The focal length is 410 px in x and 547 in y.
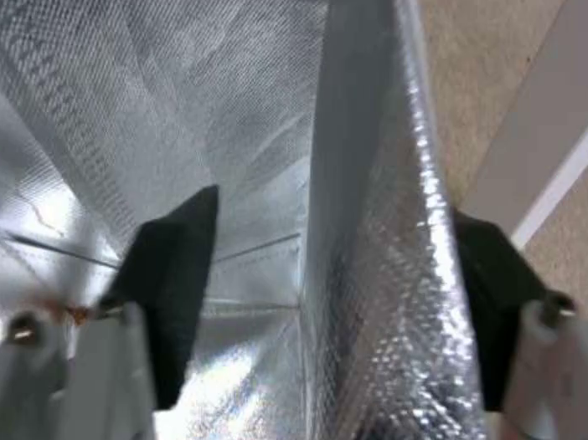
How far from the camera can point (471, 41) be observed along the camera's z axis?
44.5 centimetres

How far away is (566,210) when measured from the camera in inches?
14.65

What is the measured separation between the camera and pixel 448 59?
43.5cm

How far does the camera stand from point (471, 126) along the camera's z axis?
1.329 ft

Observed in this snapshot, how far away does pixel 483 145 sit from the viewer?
0.398 metres

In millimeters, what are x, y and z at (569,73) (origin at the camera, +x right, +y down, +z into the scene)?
(167, -67, 247)

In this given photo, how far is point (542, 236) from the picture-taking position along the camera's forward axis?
1.188ft

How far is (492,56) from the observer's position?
438 millimetres

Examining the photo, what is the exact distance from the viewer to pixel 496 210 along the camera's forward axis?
12.82 inches

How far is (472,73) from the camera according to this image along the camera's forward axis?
0.429 metres
